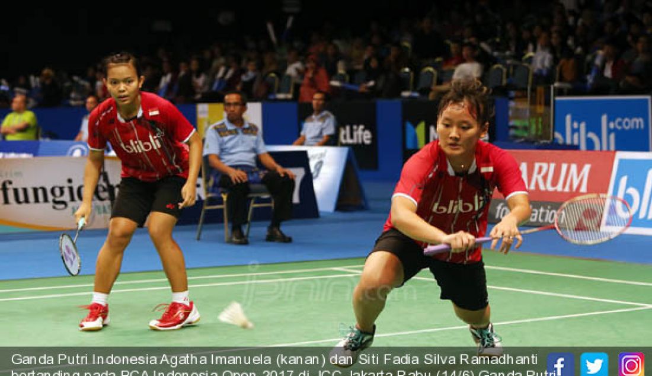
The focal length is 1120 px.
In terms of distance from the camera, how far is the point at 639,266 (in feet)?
33.4

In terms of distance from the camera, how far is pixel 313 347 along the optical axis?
6531mm

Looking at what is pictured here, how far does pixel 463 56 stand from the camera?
65.8 feet

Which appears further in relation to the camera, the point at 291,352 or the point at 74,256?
the point at 74,256

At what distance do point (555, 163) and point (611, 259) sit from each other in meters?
2.62

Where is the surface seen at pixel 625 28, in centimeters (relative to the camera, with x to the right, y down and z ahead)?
(548, -293, 2050)

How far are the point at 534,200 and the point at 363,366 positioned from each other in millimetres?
7598

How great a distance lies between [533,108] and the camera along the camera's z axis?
15602mm

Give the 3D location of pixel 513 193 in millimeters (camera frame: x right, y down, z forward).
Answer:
(920, 25, 5480)

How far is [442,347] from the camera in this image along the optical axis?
6488mm

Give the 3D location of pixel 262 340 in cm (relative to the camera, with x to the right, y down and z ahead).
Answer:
(-38, 93, 679)

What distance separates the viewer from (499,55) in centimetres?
2156

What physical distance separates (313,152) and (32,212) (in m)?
4.17

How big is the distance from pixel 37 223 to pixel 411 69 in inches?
411

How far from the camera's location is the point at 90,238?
1306 cm

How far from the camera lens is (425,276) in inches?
384

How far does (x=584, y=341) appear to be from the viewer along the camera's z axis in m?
6.64

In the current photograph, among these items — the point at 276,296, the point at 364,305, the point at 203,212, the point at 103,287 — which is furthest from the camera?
the point at 203,212

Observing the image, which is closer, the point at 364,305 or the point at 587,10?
the point at 364,305

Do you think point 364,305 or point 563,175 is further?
point 563,175

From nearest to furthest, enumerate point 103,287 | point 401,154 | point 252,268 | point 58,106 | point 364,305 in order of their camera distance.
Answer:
point 364,305 < point 103,287 < point 252,268 < point 401,154 < point 58,106

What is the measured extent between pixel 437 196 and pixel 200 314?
2860 millimetres

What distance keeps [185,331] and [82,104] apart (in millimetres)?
19979
